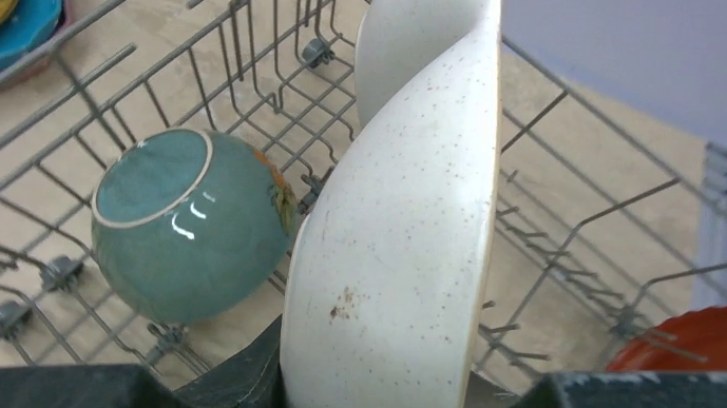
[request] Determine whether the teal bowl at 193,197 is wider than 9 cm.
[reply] yes
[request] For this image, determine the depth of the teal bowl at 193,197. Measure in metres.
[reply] approximately 0.289 m
